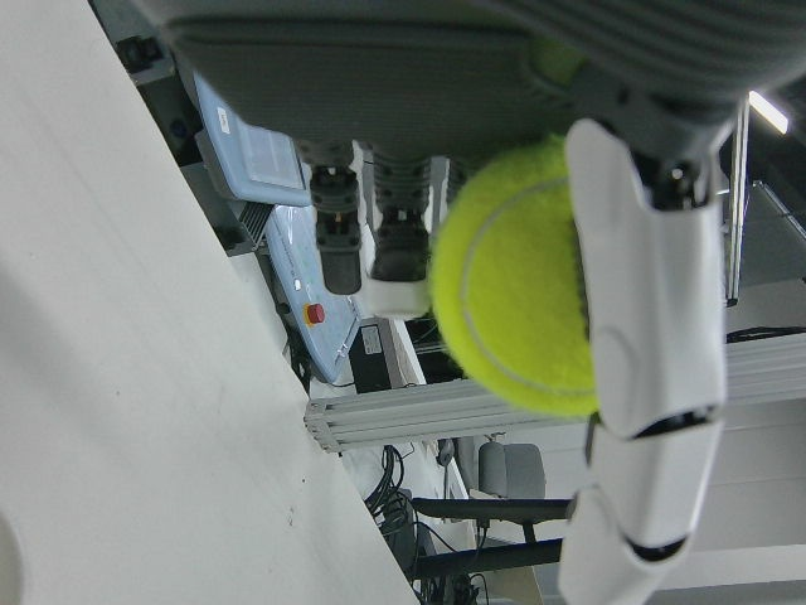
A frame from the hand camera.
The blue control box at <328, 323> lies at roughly 93 centimeters from the camera.
